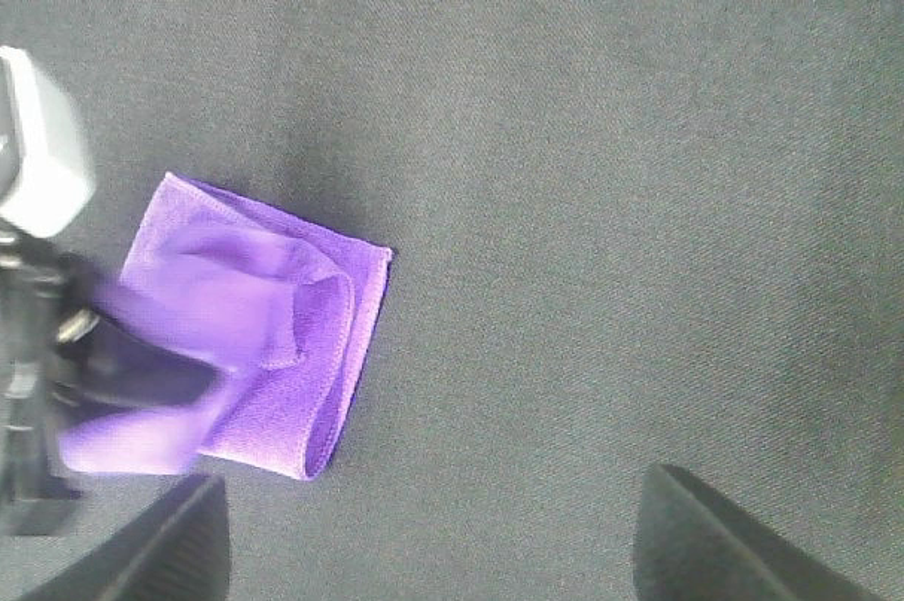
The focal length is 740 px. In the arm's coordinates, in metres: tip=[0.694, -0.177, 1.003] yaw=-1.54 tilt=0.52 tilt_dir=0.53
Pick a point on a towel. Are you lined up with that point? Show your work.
Towel: at (250, 359)
Where the gripper would land: (549, 440)
Error right in the image ≈ -0.146 m
Error up in the image ≈ 0.039 m
Image right, in the arm's axes = (cos(yaw), sin(yaw)) = (cos(-1.54), sin(-1.54)) = (0.031, -1.000)
Image up, in the arm's axes = (-sin(yaw), cos(yaw)) = (1.000, 0.031)
Move = error right × image right + error up × image up = -0.146 × (0.031, -1.000) + 0.039 × (1.000, 0.031) = (0.034, 0.147) m
Goal = tip + move = (0.694, -0.177) + (0.034, 0.147) = (0.728, -0.030) m
Length of the move = √(0.034² + 0.147²) = 0.151 m
Lined up (within 0.02 m)? 0.151 ≥ 0.02, so no
